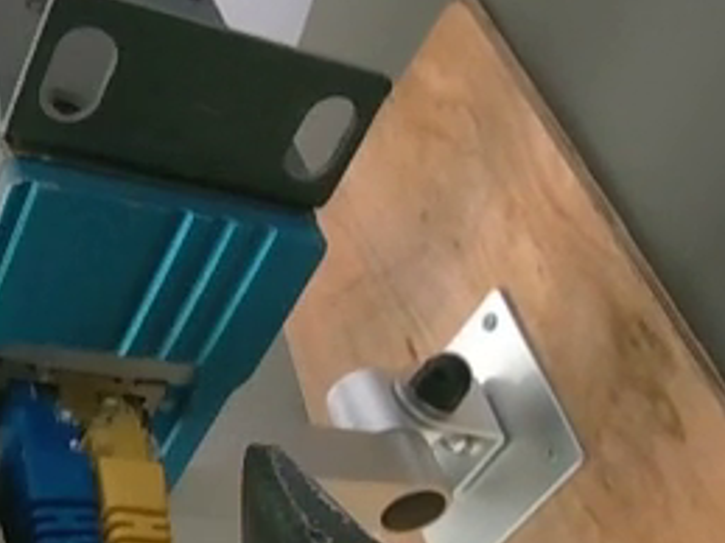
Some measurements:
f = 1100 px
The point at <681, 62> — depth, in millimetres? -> It's 472 millimetres away.
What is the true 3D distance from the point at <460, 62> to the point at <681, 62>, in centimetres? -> About 13.8 centimetres, straight-line.
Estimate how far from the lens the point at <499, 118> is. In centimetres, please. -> Somewhere near 54.6 centimetres.
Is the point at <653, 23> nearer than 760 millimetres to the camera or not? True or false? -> True.
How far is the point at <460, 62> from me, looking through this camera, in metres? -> Depth: 0.584 metres.
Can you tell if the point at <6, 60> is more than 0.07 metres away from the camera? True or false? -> True.
